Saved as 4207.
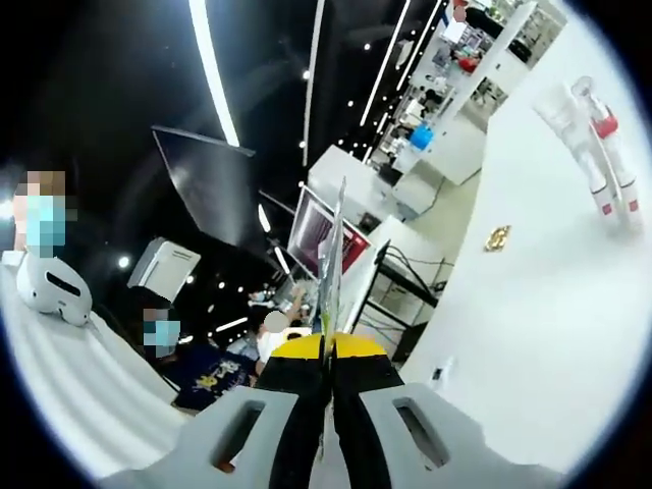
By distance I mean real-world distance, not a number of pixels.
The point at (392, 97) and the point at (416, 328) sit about 5.76m from each other.
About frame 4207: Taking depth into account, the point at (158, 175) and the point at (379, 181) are 3.57m apart.
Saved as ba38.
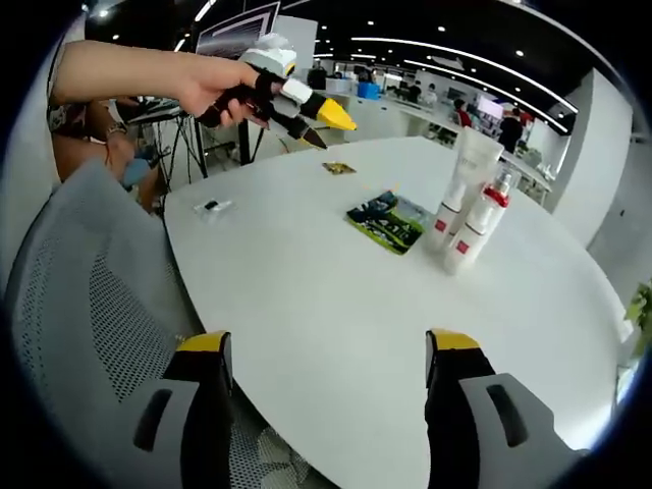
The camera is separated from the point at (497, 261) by 0.30m.
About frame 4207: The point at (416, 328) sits 1.63m from the camera.
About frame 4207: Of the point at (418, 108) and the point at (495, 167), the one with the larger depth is the point at (418, 108).
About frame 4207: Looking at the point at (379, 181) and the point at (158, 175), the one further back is the point at (379, 181).
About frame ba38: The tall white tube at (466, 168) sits 0.23m from the camera.
